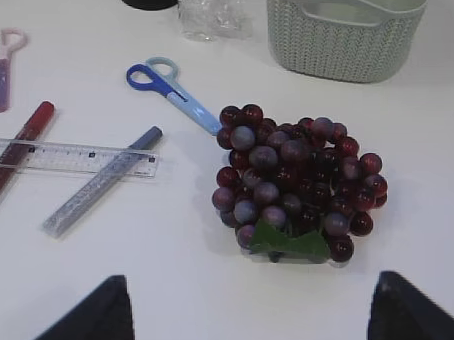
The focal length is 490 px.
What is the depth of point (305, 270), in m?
0.37
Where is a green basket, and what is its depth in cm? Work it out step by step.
Position in the image: (347, 13)
Endpoints: (268, 23), (418, 23)
Size in pixels = 418 - 268 = 150 px
Real size: about 13.9 cm
Distance = focal length * real size / size in pixels = 490 * 13.9 / 150 = 45.4 cm
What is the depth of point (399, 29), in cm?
44.2
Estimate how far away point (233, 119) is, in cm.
36.8
